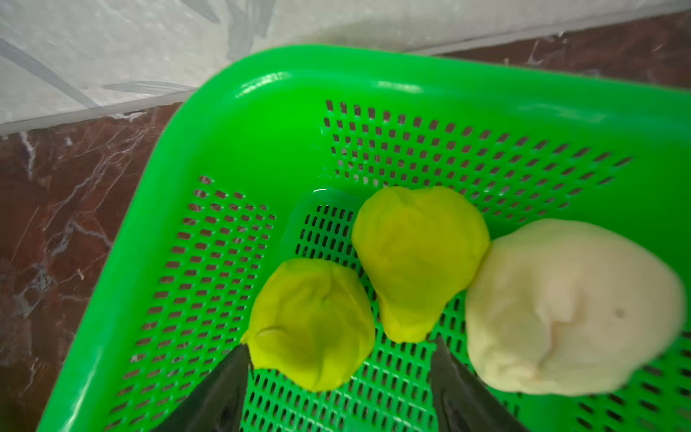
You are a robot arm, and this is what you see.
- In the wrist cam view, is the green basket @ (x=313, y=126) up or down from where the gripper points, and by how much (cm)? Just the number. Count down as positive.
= -6.9
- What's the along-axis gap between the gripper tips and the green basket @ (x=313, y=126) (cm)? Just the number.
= 8.1
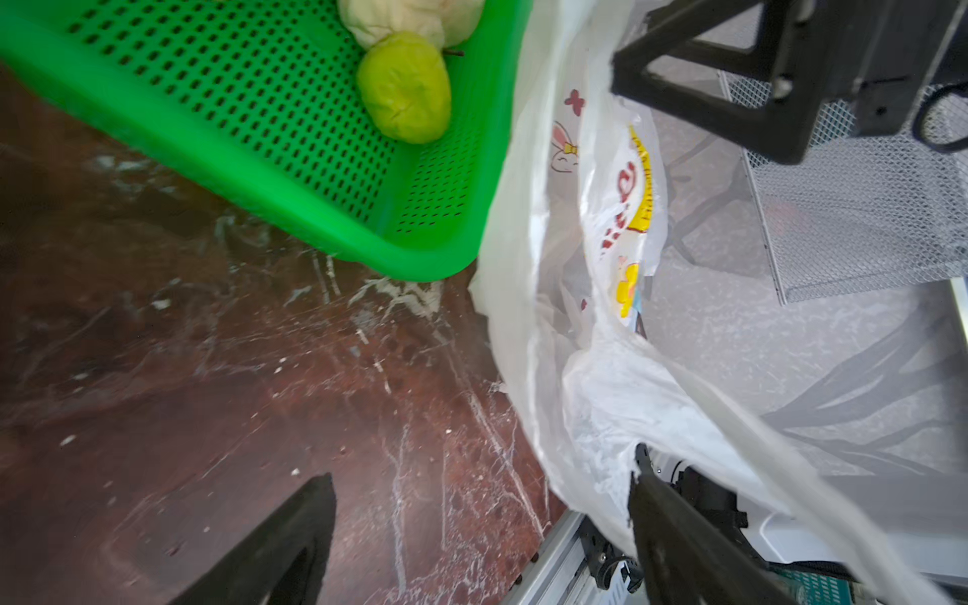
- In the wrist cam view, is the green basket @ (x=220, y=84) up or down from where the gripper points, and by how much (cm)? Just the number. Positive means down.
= -10.5
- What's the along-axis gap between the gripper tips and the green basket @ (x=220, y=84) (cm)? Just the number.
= 18.5
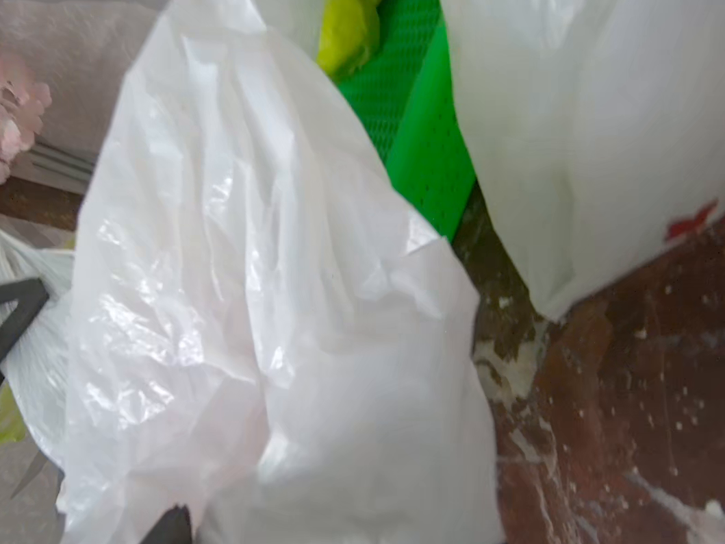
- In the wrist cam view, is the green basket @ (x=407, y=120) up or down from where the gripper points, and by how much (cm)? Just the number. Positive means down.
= -4.9
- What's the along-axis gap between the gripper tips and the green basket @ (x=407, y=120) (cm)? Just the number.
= 15.3
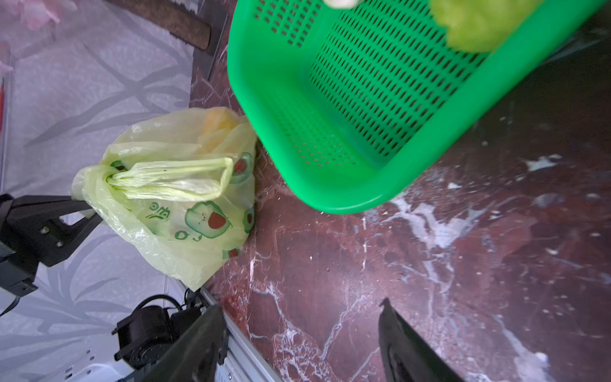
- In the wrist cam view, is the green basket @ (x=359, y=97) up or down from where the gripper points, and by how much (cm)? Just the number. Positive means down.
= -6.9
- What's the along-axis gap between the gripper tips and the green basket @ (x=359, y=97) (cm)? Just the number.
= 19.5
